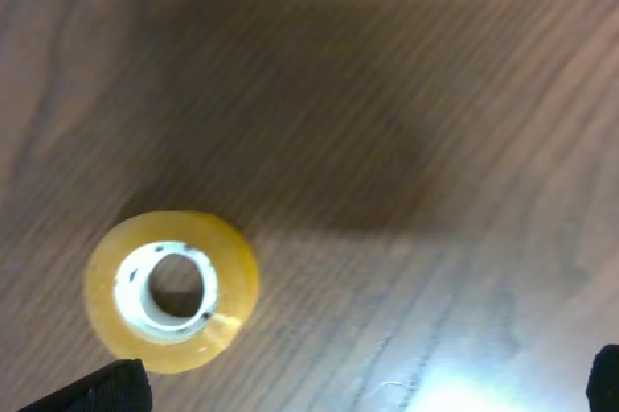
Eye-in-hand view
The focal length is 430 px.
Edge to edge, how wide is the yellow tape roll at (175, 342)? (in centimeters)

5.7 cm

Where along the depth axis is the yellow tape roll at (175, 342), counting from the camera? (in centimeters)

14.5 cm

